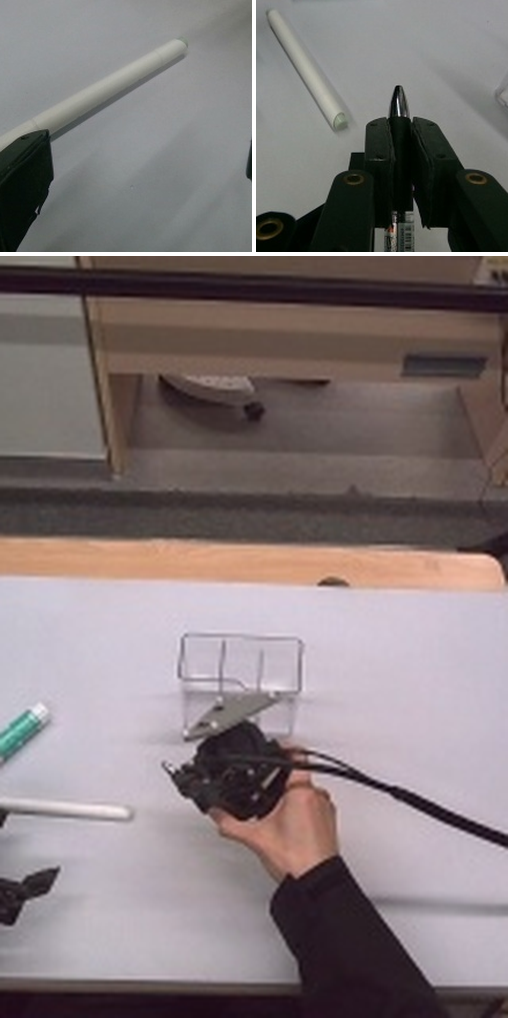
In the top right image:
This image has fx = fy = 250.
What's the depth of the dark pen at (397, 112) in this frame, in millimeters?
Approximately 97 millimetres.

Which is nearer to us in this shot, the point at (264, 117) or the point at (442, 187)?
The point at (442, 187).

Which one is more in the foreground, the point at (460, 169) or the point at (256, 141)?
The point at (460, 169).

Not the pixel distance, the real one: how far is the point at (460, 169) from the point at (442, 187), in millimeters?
Approximately 7 millimetres.

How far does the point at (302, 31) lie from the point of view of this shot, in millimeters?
Approximately 233 millimetres.

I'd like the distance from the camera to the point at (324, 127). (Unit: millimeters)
Approximately 188 millimetres.

